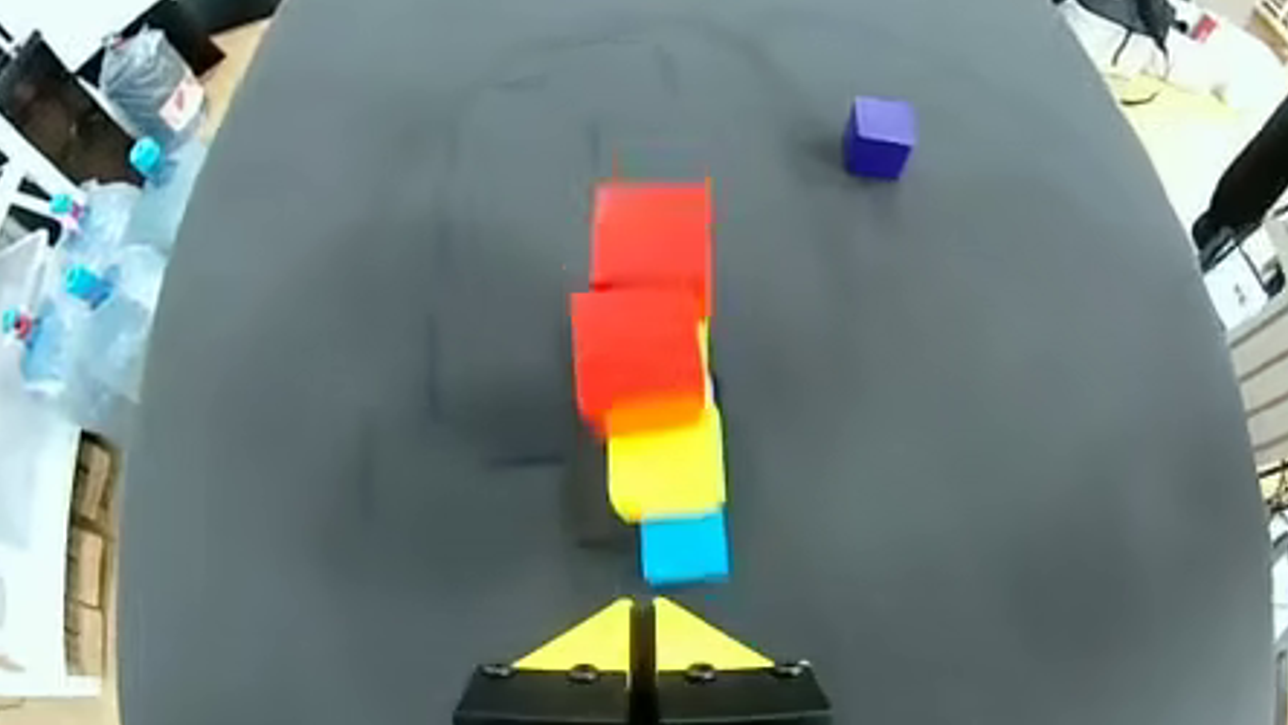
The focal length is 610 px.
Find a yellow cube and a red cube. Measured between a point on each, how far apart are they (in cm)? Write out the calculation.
Yellow cube: at (659, 471), depth ≈ 16.4 cm
Red cube: at (633, 334), depth ≈ 14.9 cm
Difference in the image plane ≈ 3.6 cm
Depth difference = 16.4 - 14.9 = 1.5 cm
Total distance = √(difference in the image plane² + depth difference²) = √(3.6² + 1.5²) = 3.9 cm
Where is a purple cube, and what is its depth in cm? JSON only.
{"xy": [880, 137], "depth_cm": 27.4}
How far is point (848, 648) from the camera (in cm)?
22.3
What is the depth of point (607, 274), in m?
0.155
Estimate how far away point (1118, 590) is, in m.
0.214
